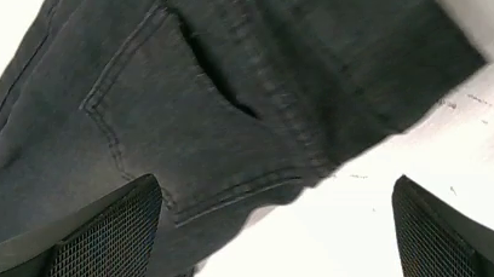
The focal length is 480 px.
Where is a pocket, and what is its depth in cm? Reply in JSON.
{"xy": [171, 123], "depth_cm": 26.8}
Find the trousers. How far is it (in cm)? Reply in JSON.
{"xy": [243, 38], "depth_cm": 22.5}
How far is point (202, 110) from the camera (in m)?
0.26
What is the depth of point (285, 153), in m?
0.25
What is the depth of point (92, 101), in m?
0.28
